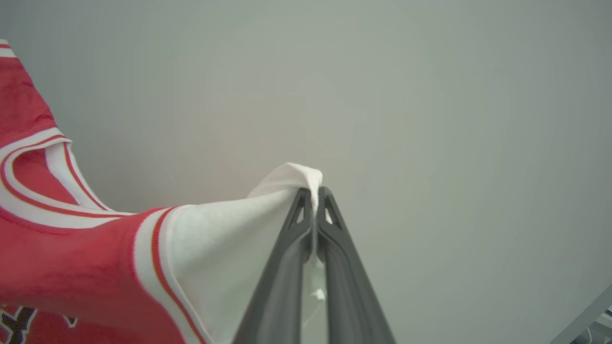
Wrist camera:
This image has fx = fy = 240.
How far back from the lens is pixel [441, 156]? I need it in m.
0.308 m
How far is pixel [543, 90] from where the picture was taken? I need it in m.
0.287 m
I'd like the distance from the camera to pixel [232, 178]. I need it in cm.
34.2 cm
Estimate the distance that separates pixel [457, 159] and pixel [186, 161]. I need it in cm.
37.9 cm
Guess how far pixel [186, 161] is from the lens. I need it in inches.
13.5 in
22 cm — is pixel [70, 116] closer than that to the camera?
No
